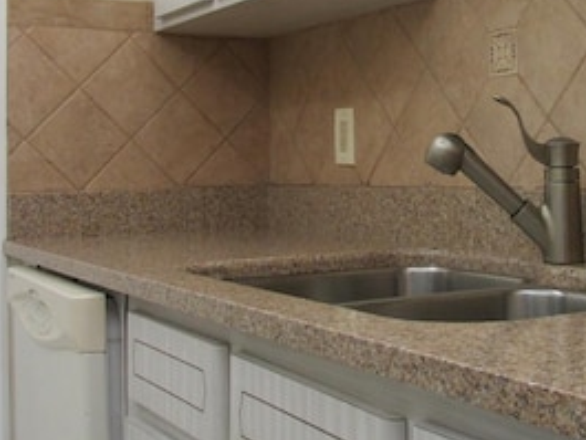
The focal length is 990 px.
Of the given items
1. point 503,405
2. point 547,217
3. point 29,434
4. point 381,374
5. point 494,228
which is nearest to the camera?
point 503,405

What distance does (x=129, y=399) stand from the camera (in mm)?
1731

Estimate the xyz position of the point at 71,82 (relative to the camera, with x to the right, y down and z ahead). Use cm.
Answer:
(-52, -33, 241)

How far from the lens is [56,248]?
2.14 m

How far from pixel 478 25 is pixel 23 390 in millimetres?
1220

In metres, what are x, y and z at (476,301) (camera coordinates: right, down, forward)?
(0.28, 0.12, 1.49)

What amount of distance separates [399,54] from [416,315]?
77 centimetres

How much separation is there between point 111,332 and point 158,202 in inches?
31.2

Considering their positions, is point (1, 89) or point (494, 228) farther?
point (1, 89)

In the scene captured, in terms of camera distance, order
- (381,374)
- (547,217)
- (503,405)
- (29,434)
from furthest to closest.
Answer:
1. (29,434)
2. (547,217)
3. (381,374)
4. (503,405)

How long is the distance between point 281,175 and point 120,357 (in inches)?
36.5

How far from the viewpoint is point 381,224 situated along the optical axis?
2104 millimetres

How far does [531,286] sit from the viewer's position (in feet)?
4.91

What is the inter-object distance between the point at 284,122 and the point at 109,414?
103 cm

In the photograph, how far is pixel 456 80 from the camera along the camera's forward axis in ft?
6.16

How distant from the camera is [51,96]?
7.84 feet

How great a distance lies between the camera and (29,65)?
2.36 meters

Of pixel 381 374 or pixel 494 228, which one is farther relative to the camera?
pixel 494 228

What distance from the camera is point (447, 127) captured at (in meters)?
1.91

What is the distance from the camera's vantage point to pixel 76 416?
1809 millimetres

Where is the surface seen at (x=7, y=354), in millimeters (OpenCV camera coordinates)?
(-631, 295, 2342)

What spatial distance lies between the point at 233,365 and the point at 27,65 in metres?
1.29
